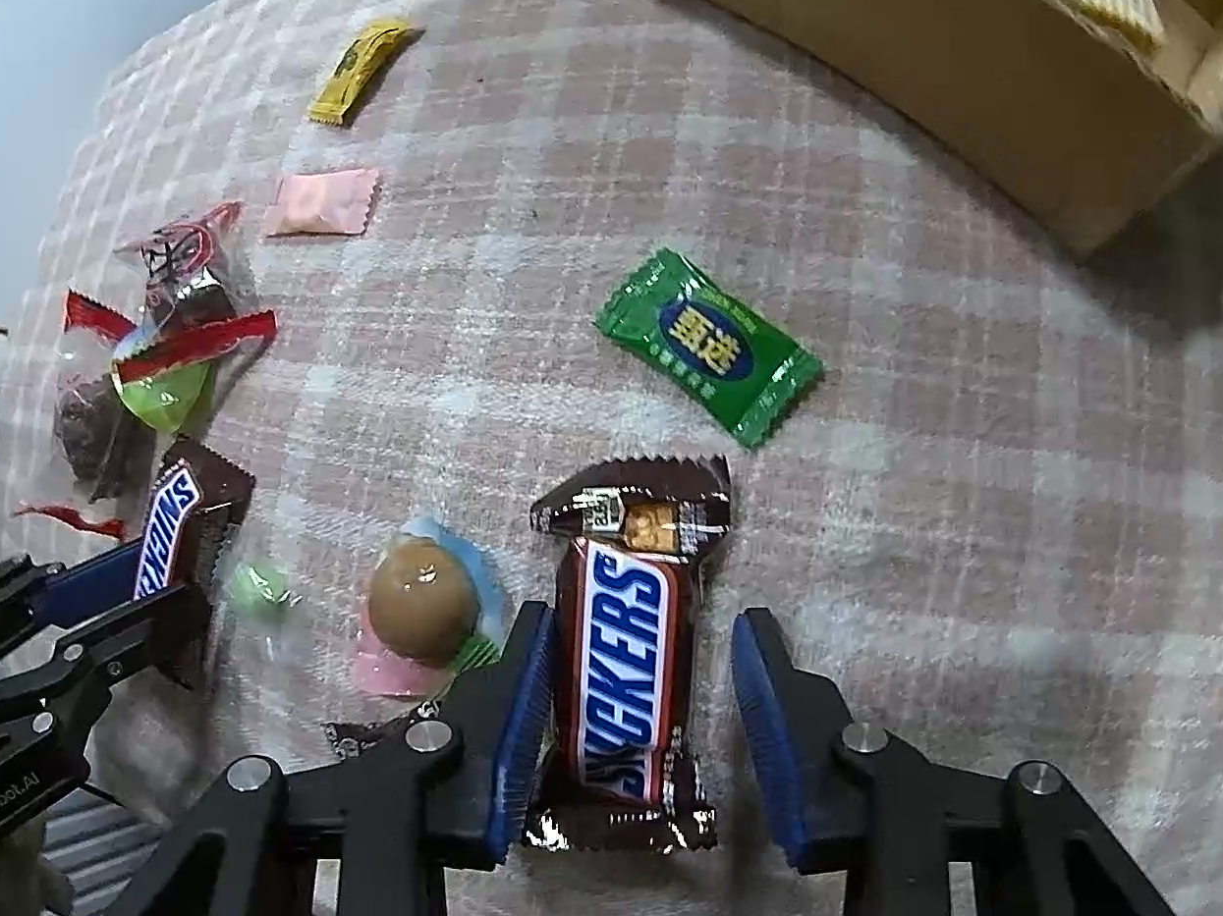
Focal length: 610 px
<question>To get to the cardboard box at x=1084, y=129 in this view, which way must the green packet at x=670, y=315 slide, left or right?</question>
<answer>right</answer>
<question>is the cardboard box at x=1084, y=129 closer to the camera than the green packet or farther? one word please</question>
<answer>closer</answer>
<question>Is the width of the green packet over 43mm? Yes or no?</question>
<answer>no</answer>
<question>Going by the picture alone, is the cardboard box at x=1084, y=129 up or down from the green packet? One word.</question>
<answer>up</answer>
